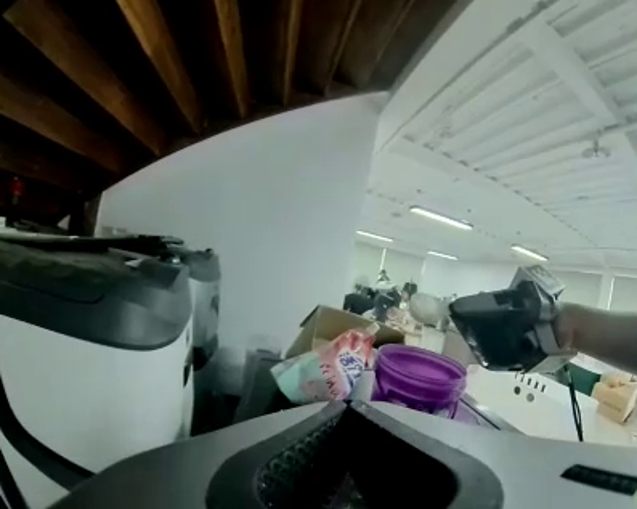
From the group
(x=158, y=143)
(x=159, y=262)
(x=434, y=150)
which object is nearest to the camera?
(x=159, y=262)

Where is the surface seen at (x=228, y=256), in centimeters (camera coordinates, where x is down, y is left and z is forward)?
(0.4, 56.5, 150.4)

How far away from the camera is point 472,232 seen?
3.99 meters

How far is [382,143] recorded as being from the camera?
215.5cm

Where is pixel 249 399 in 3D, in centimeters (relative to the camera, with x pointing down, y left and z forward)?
(29.2, 14.7, 44.2)

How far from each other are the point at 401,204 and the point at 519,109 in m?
2.49

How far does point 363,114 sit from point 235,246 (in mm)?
1284

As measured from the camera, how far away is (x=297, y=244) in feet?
5.22

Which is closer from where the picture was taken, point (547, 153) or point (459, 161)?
point (547, 153)

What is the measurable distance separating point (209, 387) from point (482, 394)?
3.21 m

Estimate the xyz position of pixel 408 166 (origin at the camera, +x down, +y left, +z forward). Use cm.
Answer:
(-108.4, -105.9, 275.3)

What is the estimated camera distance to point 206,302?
1070 mm

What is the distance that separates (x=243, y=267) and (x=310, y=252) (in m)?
0.44

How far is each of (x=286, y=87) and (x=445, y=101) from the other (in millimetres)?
1240

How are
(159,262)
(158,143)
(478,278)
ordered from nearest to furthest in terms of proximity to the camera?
(159,262), (158,143), (478,278)

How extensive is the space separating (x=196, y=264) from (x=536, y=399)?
10.820 feet

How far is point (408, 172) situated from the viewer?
115.00 inches

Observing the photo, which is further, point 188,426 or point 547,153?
point 547,153

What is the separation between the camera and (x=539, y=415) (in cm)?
160.7

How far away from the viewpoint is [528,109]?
1.32 meters

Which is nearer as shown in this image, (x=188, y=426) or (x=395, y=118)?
(x=188, y=426)

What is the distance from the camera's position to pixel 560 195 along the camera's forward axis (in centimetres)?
214.8

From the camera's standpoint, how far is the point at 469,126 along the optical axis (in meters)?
1.79
